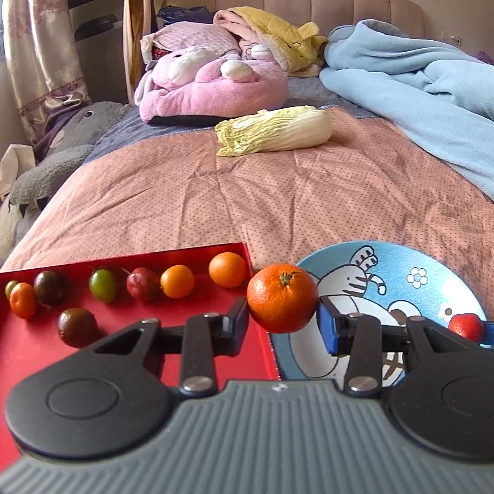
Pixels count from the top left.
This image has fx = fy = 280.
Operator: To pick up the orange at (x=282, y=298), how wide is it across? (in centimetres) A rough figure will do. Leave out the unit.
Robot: 4
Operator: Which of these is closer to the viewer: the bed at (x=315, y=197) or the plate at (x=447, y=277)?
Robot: plate
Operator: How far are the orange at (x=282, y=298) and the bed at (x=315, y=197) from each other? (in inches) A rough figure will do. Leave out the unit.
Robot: 10
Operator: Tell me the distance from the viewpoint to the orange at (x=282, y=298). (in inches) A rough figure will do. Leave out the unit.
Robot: 5
